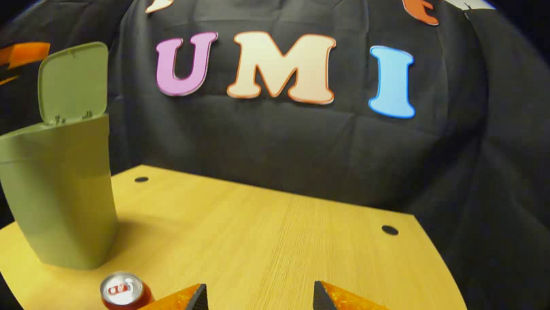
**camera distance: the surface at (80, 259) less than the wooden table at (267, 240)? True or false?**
true

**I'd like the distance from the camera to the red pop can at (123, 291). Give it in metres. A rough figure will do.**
0.14

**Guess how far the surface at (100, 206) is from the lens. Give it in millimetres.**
300

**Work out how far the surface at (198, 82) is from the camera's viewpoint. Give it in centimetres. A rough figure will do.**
75

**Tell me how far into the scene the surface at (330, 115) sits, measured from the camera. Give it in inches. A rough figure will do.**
27

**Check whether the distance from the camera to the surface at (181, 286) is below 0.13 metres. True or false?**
false

